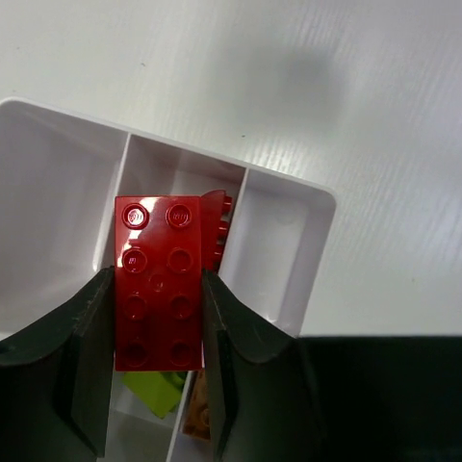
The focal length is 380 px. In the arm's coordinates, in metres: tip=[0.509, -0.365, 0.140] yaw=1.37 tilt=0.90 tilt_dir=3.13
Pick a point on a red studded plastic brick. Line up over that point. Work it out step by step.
Red studded plastic brick: at (158, 230)
Going straight down, the gripper lands at: (160, 278)
Gap right in the picture ≈ 0.002 m
Gap up in the picture ≈ 0.019 m
Picture right, in the arm's axes = (cos(yaw), sin(yaw)) = (cos(1.37), sin(1.37)) = (0.199, 0.980)
Picture up, in the arm's axes = (-sin(yaw), cos(yaw)) = (-0.980, 0.199)
Move = gap right × picture right + gap up × picture up = 0.002 × (0.199, 0.980) + 0.019 × (-0.980, 0.199) = (-0.018, 0.006) m
New position = tip + move = (0.509, -0.365) + (-0.018, 0.006) = (0.491, -0.359) m
Length of the move = √((-0.018)² + 0.006²) = 0.019 m
Already lined up (within 0.02 m)? 0.019 < 0.02, so yes
